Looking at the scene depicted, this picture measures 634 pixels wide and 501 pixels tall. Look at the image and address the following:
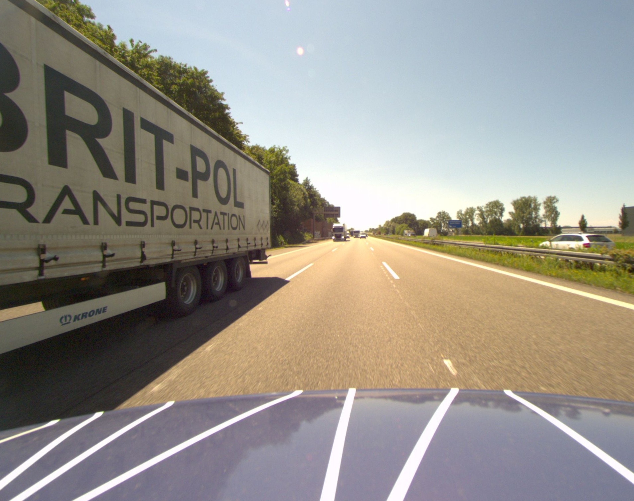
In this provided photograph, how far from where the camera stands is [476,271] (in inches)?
459

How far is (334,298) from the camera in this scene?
25.9ft

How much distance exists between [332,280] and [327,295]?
7.64 ft

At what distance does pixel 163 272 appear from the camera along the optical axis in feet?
17.9

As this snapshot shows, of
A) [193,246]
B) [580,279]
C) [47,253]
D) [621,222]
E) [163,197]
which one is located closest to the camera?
[47,253]

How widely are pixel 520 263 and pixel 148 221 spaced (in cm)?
1304

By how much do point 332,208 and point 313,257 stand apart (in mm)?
56139

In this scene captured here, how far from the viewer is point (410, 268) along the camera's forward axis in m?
13.7

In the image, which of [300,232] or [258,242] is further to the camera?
[300,232]

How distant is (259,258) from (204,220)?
430 centimetres

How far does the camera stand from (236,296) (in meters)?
8.80

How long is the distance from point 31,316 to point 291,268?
37.9ft

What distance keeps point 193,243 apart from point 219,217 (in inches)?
51.1

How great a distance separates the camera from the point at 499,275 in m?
10.3

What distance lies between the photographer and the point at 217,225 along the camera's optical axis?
24.2 feet

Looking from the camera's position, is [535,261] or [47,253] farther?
[535,261]

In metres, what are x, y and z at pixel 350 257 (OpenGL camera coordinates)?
(2.36, -0.49, -20.50)

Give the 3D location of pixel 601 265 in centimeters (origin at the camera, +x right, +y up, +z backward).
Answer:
(902, -51, -862)

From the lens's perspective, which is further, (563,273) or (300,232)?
(300,232)

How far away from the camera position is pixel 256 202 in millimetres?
10208

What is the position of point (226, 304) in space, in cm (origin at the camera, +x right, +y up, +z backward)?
(-216, -131, -783)

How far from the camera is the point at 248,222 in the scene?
9.48m

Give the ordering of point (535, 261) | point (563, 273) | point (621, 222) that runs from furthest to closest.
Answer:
point (621, 222) → point (535, 261) → point (563, 273)
